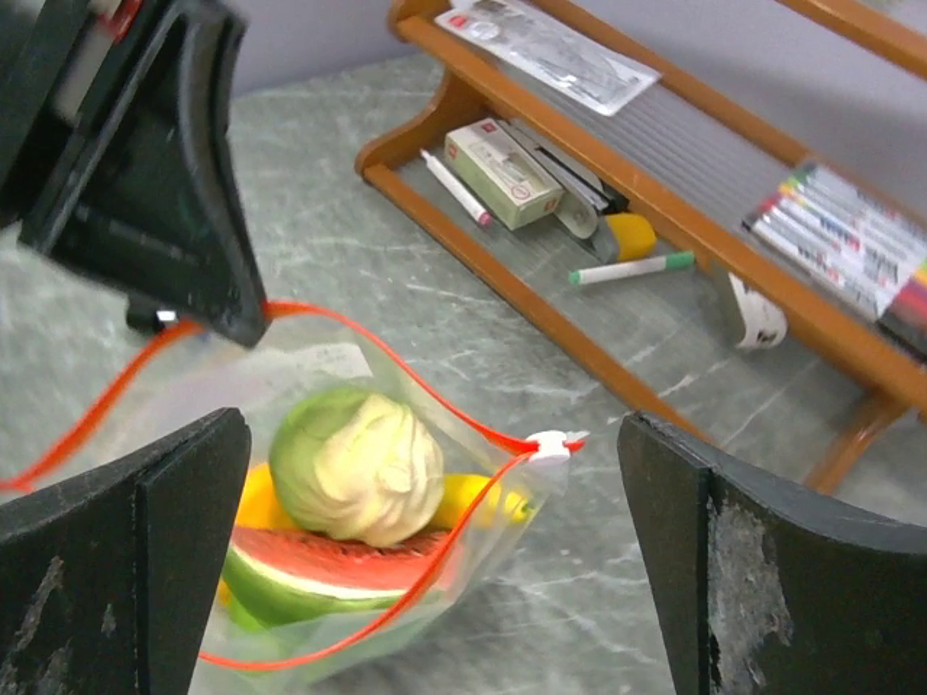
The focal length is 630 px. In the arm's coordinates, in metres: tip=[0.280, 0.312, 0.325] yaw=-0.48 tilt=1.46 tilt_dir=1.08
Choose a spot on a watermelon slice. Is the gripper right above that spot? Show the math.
Watermelon slice: at (303, 575)
Where the gripper would land: (406, 638)
Offset right in the picture ≈ -0.052 m
Offset up in the picture ≈ 0.007 m
Picture right, in the arm's axes = (cos(yaw), sin(yaw)) = (cos(-0.48), sin(-0.48)) = (0.887, -0.462)
Picture up, in the arm's axes = (-sin(yaw), cos(yaw)) = (0.462, 0.887)
Move = offset right · picture right + offset up · picture up = -0.052 · (0.887, -0.462) + 0.007 · (0.462, 0.887) = (-0.043, 0.030) m
Target = tip + move = (0.280, 0.312) + (-0.043, 0.030) = (0.237, 0.342) m
Length of the move = √((-0.043)² + 0.030²) = 0.052 m
Lined up (within 0.02 m)? 0.052 ≥ 0.02, so no
